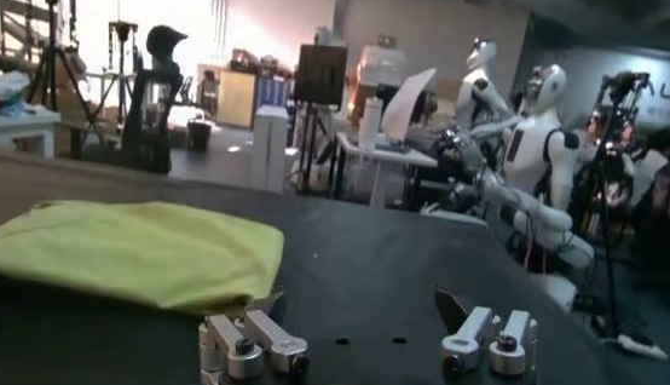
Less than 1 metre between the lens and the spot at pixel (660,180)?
no
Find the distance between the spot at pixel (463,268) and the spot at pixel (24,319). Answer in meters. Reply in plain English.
It comes to 0.48 metres.
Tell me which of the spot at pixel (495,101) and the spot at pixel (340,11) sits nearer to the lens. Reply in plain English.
Pretty sure it's the spot at pixel (495,101).
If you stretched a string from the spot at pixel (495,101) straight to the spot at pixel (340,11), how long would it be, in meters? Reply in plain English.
About 5.29 metres apart.
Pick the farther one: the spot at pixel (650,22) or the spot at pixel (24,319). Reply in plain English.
That's the spot at pixel (650,22).
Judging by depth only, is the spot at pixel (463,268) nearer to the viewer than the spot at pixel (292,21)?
yes
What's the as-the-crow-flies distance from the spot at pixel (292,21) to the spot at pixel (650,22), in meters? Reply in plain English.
It's about 6.15 metres.
